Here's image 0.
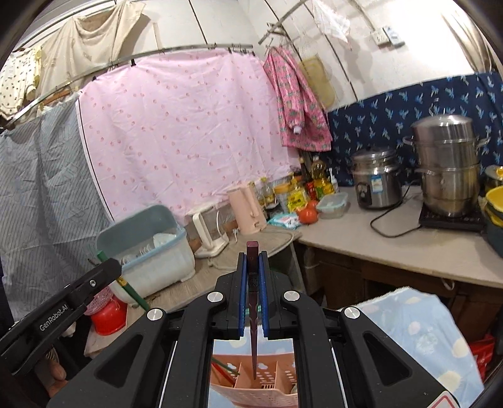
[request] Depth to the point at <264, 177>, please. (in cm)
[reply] 118 cm
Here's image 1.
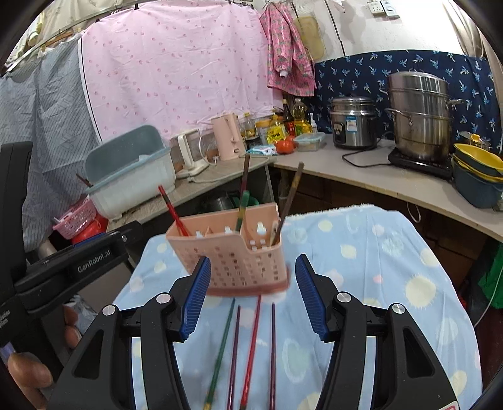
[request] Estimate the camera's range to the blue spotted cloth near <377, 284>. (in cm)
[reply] 28 cm
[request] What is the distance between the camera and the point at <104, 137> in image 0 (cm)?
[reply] 70 cm
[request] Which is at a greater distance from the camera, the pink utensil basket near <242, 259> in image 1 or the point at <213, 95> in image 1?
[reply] The point at <213, 95> in image 1
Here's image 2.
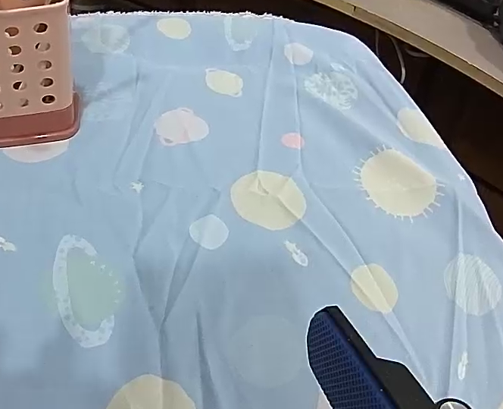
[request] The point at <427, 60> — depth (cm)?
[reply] 65 cm
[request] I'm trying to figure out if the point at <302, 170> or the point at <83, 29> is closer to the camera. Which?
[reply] The point at <302, 170>
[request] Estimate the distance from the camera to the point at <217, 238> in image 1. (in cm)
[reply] 28 cm
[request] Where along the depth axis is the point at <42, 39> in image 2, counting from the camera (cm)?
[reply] 27 cm
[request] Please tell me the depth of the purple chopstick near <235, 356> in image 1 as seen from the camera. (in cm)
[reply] 24 cm
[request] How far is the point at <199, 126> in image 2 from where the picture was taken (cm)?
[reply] 36 cm
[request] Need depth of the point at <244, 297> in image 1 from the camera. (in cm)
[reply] 34 cm
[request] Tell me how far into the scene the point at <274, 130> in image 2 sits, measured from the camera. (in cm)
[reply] 38 cm
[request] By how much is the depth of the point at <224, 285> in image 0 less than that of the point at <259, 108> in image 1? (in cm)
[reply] 112 cm
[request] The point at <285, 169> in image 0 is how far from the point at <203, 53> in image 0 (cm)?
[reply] 97 cm
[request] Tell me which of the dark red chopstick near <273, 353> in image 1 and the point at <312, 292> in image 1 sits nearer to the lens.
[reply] The point at <312, 292> in image 1
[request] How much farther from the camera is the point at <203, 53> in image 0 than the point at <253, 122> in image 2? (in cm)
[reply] 52 cm
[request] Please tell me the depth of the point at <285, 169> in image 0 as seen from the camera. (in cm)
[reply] 126 cm
